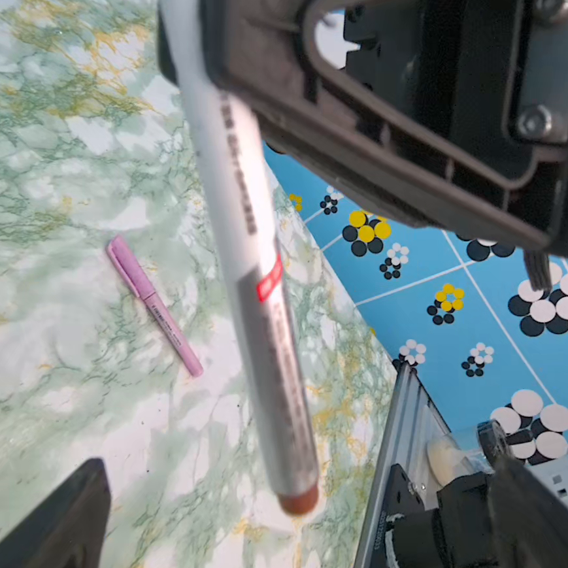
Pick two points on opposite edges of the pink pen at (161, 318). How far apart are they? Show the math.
Physical size ~ 13.4 cm
Endpoints: (112, 240), (197, 375)
Size in pixels = sqrt((197 - 112)**2 + (375 - 240)**2) = 160 px
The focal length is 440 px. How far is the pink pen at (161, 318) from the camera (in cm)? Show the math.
Distance = focal length * physical size / size in pixels = 440 * 13.4 / 160 = 36.9 cm
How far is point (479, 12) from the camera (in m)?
0.090
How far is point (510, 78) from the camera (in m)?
0.086
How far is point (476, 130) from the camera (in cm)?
9.2
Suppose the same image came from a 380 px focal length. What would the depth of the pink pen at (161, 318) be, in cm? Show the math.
Distance = focal length * physical size / size in pixels = 380 * 13.4 / 160 = 31.8 cm
